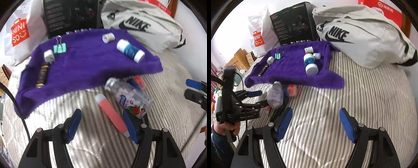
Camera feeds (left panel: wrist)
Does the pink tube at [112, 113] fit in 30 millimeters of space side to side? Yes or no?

yes

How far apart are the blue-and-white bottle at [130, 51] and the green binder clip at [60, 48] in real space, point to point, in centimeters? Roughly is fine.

20 centimeters

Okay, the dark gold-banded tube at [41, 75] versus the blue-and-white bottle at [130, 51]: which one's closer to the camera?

the dark gold-banded tube

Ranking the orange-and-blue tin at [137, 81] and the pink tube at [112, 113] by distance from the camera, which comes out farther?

the orange-and-blue tin

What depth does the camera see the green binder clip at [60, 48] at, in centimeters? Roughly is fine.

19 centimeters

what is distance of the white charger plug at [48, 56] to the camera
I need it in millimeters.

160 millimeters

